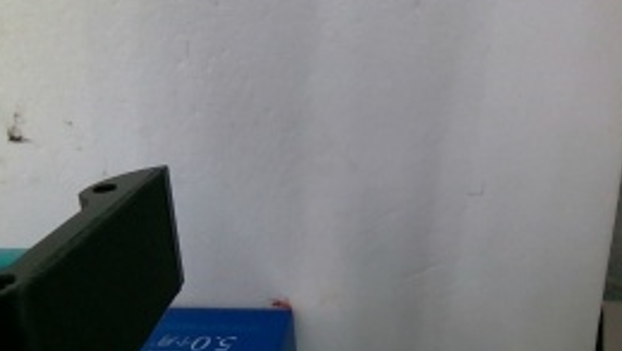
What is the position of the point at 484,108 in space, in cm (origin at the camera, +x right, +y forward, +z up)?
(7.1, 20.5, 2.7)

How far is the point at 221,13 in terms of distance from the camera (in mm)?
211

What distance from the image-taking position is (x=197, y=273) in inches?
9.61

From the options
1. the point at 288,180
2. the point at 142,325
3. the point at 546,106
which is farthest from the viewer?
the point at 288,180

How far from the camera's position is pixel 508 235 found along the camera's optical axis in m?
0.218

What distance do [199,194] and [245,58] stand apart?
0.063 meters

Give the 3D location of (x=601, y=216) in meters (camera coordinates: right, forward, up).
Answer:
(0.125, 0.210, -0.018)

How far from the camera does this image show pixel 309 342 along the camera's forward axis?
0.246 m

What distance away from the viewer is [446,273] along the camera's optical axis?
22.7cm

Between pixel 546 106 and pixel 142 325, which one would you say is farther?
pixel 546 106

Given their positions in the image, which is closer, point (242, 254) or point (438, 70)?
point (438, 70)

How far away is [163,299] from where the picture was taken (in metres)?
0.098

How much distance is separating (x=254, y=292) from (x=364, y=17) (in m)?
0.131

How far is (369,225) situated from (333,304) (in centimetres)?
4.2

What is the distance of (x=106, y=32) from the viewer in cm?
22.0

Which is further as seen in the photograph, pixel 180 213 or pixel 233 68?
pixel 180 213

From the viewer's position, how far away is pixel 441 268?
0.745ft

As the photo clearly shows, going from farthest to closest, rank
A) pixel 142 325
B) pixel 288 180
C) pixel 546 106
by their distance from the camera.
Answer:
1. pixel 288 180
2. pixel 546 106
3. pixel 142 325

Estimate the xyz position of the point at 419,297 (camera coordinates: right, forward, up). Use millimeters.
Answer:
(50, 232, -56)

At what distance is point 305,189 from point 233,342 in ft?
0.231

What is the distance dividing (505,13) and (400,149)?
0.223ft

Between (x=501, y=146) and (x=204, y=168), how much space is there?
12.6 cm

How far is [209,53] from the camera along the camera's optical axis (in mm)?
216
